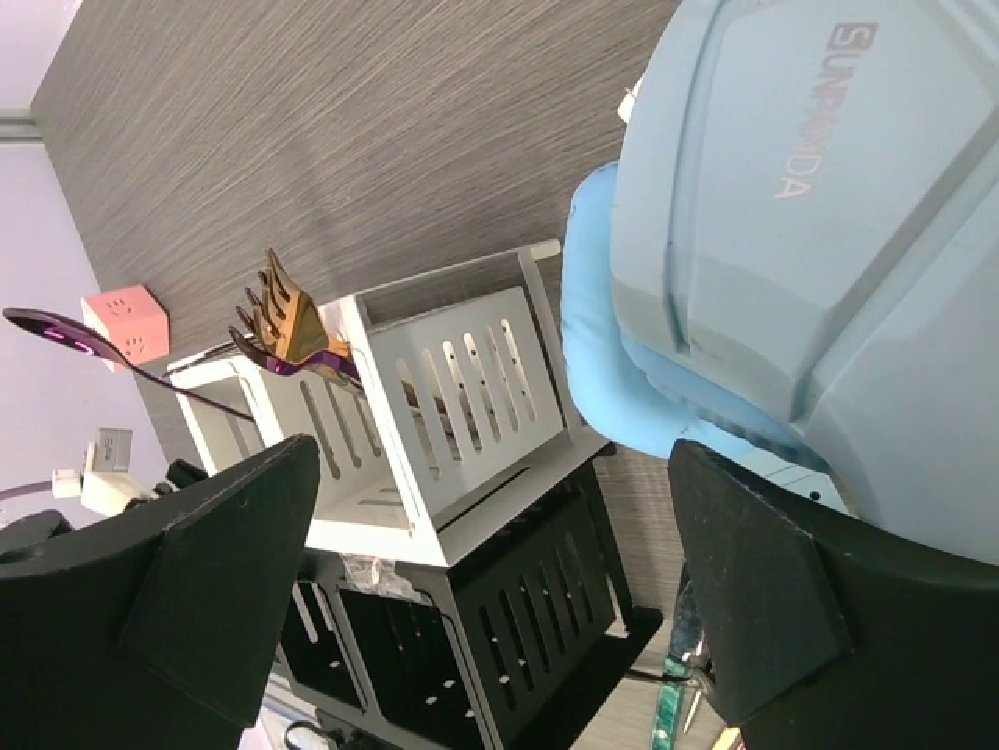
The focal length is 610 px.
In the left-right direction, the purple spoon at 53,327 is displaced from the claw by 0.215 m to the left.
The forward distance from the fingertips along the gripper's pointing direction to the purple spoon at 53,327 is 0.123 m.
